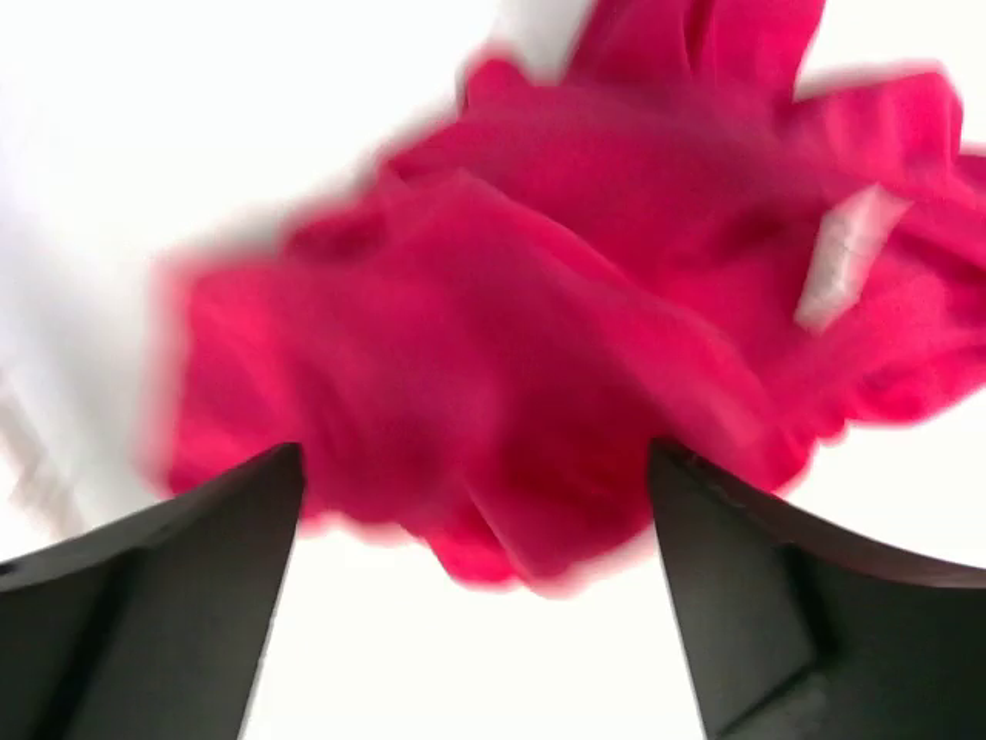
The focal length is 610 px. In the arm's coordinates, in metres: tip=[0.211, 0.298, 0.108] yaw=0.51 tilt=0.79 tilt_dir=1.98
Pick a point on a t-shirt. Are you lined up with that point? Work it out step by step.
T-shirt: pixel (509, 356)
Where the gripper would land if it went straight down: (471, 443)
Offset right in the image ≈ 0.010 m
Offset up in the image ≈ 0.023 m
Image right, in the arm's axes = (cos(yaw), sin(yaw)) = (cos(0.51), sin(0.51)) = (0.873, 0.488)
Image up, in the arm's axes = (-sin(yaw), cos(yaw)) = (-0.488, 0.873)
Move = offset right * image right + offset up * image up = 0.010 * (0.873, 0.488) + 0.023 * (-0.488, 0.873) = (-0.002, 0.025) m
Goal = tip + move = (0.211, 0.298) + (-0.002, 0.025) = (0.209, 0.323) m
Length of the move = sqrt((-0.002)^2 + 0.025^2) = 0.025 m
Lined up (within 0.02 m)? 0.025 >= 0.02, so no
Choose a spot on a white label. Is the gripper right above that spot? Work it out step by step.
White label: pixel (838, 255)
Where the gripper would land if it went straight down: (471, 443)
Offset right in the image ≈ 0.096 m
Offset up in the image ≈ 0.049 m
Image right, in the arm's axes = (cos(yaw), sin(yaw)) = (cos(0.51), sin(0.51)) = (0.873, 0.488)
Image up, in the arm's axes = (-sin(yaw), cos(yaw)) = (-0.488, 0.873)
Move = offset right * image right + offset up * image up = 0.096 * (0.873, 0.488) + 0.049 * (-0.488, 0.873) = (0.060, 0.090) m
Goal = tip + move = (0.211, 0.298) + (0.060, 0.090) = (0.271, 0.388) m
Length of the move = sqrt(0.060^2 + 0.090^2) = 0.108 m
Lined up (within 0.02 m)? 0.108 >= 0.02, so no
